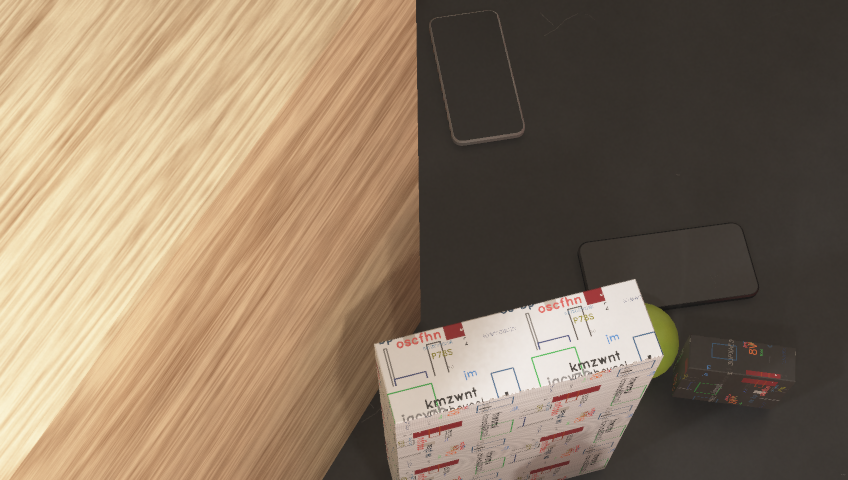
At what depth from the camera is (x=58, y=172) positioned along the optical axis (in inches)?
21.45

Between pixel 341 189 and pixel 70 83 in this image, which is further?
pixel 341 189

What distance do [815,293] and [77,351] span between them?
31.06 inches

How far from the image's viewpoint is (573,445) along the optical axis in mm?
931

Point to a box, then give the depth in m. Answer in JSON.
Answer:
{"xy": [518, 389], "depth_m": 0.766}

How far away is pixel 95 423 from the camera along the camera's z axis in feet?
1.76

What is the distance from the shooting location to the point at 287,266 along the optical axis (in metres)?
0.68

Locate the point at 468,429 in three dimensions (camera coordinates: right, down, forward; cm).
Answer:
(3.0, 12.9, 81.2)

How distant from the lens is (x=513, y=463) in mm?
933

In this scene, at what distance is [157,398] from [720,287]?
65.4cm

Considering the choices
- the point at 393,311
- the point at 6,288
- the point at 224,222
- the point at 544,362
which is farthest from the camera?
the point at 393,311

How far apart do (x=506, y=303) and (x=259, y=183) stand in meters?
0.56

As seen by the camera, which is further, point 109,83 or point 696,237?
point 696,237

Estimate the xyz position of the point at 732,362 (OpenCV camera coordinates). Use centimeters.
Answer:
(25.8, 10.3, 99.7)

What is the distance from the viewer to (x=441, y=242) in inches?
44.55

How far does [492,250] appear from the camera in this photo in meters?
1.13

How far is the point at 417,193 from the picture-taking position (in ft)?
2.84

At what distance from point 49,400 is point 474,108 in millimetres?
745
